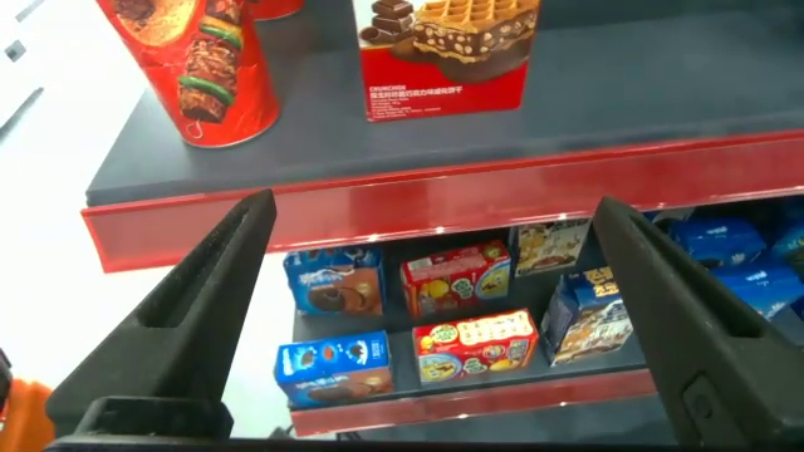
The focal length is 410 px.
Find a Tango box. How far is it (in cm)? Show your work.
Position in the image: (445, 48)
Opposite edges: (361, 60), (528, 60)
Size in the image = 528 - 361 = 167 px
Physical size ≈ 9.6 cm
Depth = focal length × physical size / size in the image = 410 × 9.6 / 167 = 23.6 cm
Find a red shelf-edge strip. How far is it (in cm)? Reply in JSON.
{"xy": [429, 201], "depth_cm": 23.8}
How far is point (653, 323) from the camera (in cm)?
9.6
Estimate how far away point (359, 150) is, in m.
0.244
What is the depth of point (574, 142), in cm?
23.8
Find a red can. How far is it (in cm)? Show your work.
Position in the image: (191, 42)
Opposite edges: (152, 83), (252, 21)
Size in the image = √((252 - 152)² + (83 - 21)²) = 118 px
Physical size ≈ 6.6 cm
Depth = focal length × physical size / size in the image = 410 × 6.6 / 118 = 22.9 cm
